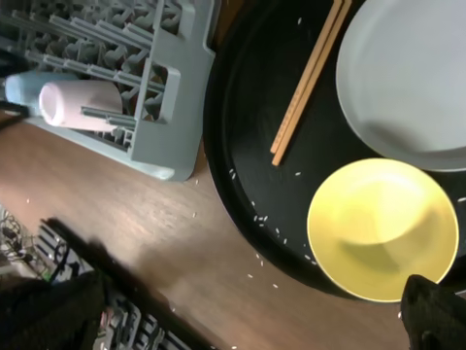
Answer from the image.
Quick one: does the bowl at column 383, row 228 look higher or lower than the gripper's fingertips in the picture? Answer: In the picture, the bowl at column 383, row 228 appears higher than the gripper's fingertips.
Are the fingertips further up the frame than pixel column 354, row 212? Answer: No.
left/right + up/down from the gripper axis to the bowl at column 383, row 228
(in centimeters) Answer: The gripper should go 12.8 cm to the right and 10.4 cm down.
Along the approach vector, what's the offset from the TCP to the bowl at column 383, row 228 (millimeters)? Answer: It's 185 mm.
